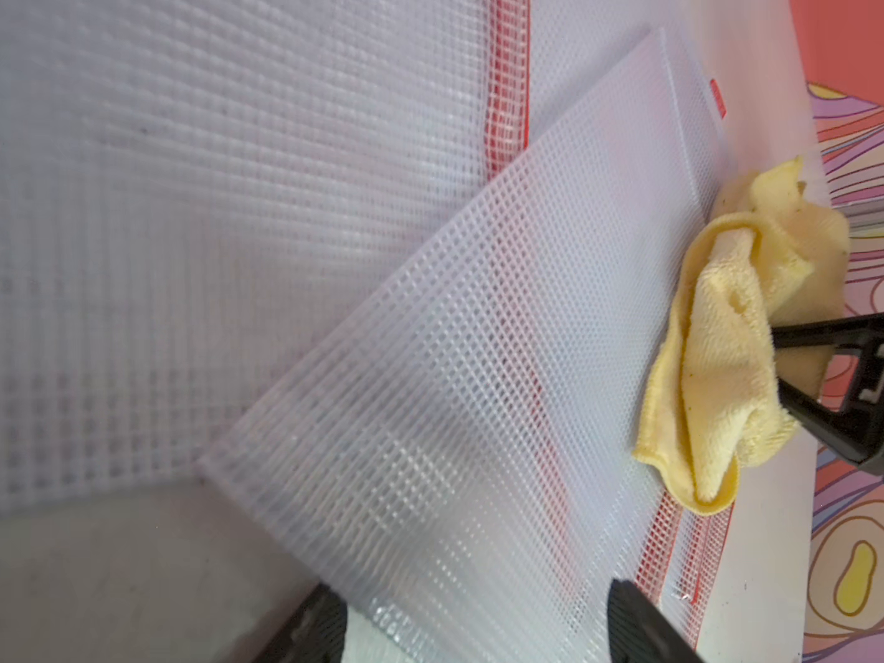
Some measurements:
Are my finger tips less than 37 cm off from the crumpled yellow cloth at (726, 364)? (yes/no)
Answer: yes
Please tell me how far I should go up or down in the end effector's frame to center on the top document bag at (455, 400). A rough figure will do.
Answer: 0.03 m up
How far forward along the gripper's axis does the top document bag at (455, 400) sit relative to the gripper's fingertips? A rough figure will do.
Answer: roughly 0.04 m
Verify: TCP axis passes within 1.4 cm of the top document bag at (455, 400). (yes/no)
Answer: no
